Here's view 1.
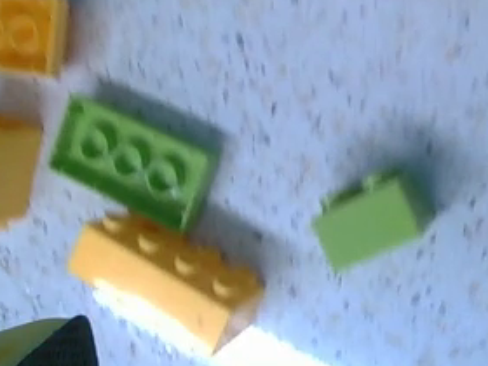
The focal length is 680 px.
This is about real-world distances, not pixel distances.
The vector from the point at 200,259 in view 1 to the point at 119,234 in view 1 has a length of 3.0 cm.
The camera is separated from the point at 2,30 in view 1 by 27.5 cm.
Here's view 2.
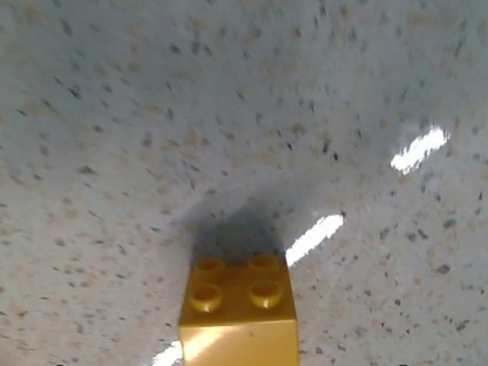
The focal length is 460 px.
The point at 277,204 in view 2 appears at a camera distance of 14.0 cm.
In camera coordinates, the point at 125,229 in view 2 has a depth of 14.3 cm.
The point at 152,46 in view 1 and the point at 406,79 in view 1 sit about 10.2 cm from each other.
